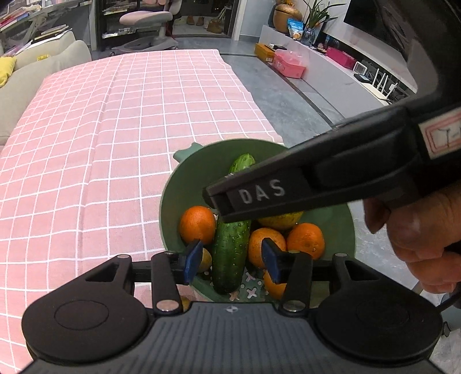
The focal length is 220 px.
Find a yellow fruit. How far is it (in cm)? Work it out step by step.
Location: (281, 221)
Edge pixels: (262, 226), (299, 219)
Apparent size = √((299 - 262)² + (226 - 219)²) = 38 px
True size ≈ 4.2 cm
Depth = focal length · true size / apparent size = 220 · 4.2 / 38 = 24.3 cm
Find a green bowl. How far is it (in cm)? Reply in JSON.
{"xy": [202, 170], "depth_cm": 23.0}
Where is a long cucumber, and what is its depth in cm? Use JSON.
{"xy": [230, 253], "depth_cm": 20.4}
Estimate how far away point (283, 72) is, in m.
1.604
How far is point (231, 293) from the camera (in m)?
0.214
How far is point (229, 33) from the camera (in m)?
2.257
